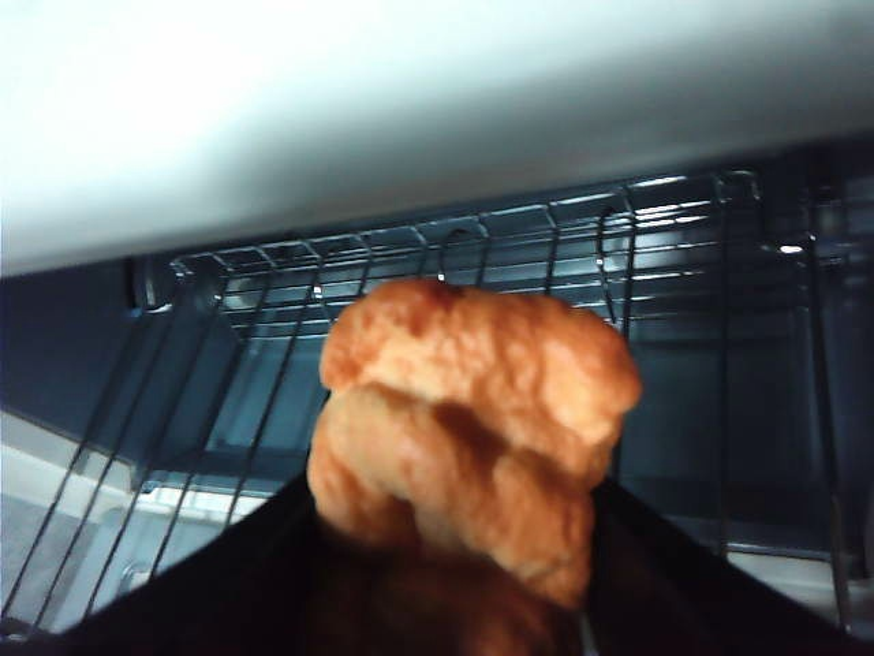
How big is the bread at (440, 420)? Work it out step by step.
Real size ≈ 4.3 cm
Edges: (332, 390), (607, 466)
Apparent size = √((607 − 332)² + (466 − 390)²) = 285 px
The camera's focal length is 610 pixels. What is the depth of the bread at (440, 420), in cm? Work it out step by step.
Depth = focal length × real size ÷ apparent size = 610 × 4.3 ÷ 285 = 9.2 cm
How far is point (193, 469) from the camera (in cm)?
26.8
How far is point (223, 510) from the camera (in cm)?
24.0
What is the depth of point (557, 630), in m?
0.082
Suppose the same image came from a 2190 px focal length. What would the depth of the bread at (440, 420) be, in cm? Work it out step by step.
Depth = focal length × real size ÷ apparent size = 2190 × 4.3 ÷ 285 = 33.0 cm
